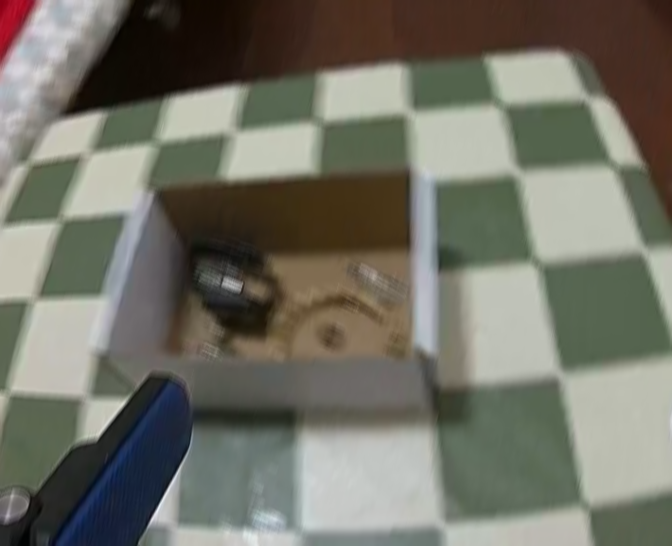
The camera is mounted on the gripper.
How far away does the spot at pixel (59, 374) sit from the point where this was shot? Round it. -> Around 37 centimetres.
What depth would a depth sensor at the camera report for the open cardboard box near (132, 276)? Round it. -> I'd say 33 centimetres.
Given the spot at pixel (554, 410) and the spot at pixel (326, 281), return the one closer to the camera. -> Going with the spot at pixel (554, 410).
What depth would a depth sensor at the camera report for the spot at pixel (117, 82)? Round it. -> Depth: 136 centimetres.
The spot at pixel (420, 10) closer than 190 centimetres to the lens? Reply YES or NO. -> YES
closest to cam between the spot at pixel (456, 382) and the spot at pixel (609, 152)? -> The spot at pixel (456, 382) is nearer.
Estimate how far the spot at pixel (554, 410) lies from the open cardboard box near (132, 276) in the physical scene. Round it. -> About 25 centimetres, straight-line.
